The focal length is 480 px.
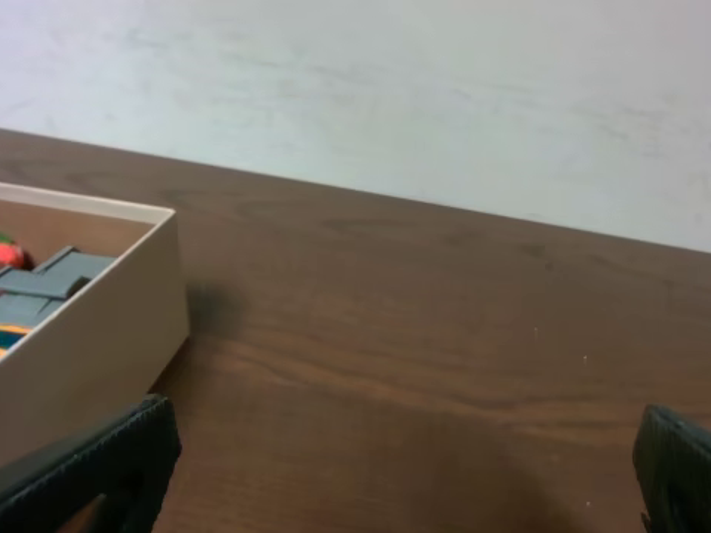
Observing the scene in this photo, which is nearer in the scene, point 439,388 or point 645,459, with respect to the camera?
point 645,459

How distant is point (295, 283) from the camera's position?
43.2 centimetres

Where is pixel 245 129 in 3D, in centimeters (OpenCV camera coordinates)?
(-13.6, -17.1, 61.2)

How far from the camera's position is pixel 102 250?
0.332 metres

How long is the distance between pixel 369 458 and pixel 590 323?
9.74 inches

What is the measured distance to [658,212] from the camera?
0.541m

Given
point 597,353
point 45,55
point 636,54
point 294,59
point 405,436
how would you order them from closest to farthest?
point 405,436, point 597,353, point 636,54, point 294,59, point 45,55

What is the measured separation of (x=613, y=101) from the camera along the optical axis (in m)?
0.493

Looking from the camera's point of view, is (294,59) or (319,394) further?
(294,59)

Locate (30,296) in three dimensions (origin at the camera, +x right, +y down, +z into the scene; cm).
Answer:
(-17.4, 1.6, 27.3)

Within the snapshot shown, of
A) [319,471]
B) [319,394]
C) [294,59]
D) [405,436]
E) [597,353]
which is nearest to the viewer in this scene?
[319,471]

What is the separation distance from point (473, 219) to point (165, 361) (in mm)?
381

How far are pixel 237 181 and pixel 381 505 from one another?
17.74 inches

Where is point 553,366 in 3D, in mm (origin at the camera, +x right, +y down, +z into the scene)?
(155, 78, 363)

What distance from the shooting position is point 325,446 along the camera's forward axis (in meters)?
0.291

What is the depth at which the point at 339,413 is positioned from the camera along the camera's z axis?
31.3 centimetres

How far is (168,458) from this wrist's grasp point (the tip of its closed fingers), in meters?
0.045

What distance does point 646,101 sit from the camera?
0.486m

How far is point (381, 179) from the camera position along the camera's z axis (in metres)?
0.602

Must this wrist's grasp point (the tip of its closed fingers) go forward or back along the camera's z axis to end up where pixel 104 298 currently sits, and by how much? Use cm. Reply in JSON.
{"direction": "forward", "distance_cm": 15.5}

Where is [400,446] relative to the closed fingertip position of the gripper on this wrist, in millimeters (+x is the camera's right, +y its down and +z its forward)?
(20, 76, 200)

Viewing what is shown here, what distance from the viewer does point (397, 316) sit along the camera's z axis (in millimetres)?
405

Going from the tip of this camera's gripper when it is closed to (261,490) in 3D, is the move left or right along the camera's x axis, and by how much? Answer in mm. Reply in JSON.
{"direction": "left", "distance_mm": 59}

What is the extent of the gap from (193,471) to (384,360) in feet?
0.481

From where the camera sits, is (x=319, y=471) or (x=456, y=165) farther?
(x=456, y=165)

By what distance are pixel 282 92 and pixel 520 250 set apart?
0.333m
